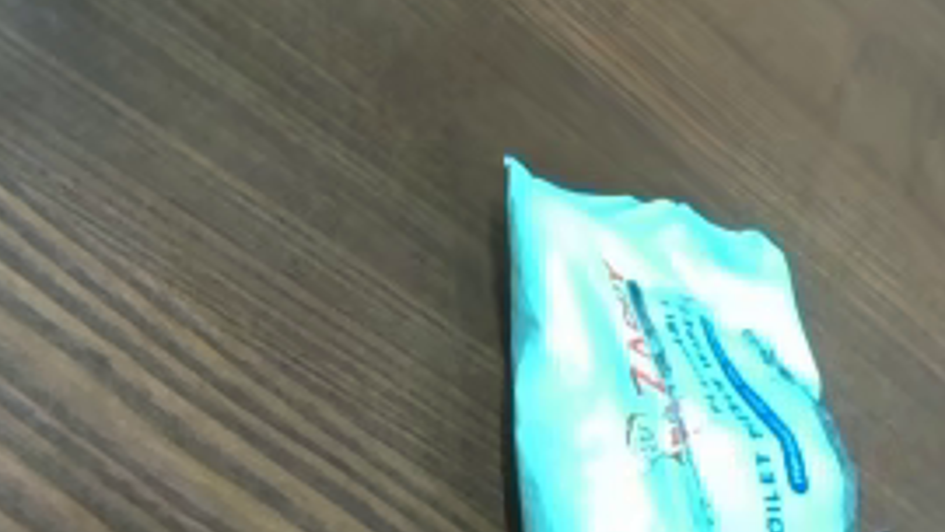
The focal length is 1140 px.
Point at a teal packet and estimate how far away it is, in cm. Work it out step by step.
Position in the image: (687, 470)
Endpoints: (518, 477), (833, 432)
Apparent span = sqrt((833 - 518)**2 + (477 - 432)**2) = 318 px
Actual span ~ 6.4 cm
Distance from the camera = focal length * actual span / apparent span = 1140 * 6.4 / 318 = 22.9 cm
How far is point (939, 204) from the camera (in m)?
0.360
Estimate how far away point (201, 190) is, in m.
0.222
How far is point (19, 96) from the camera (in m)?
0.209
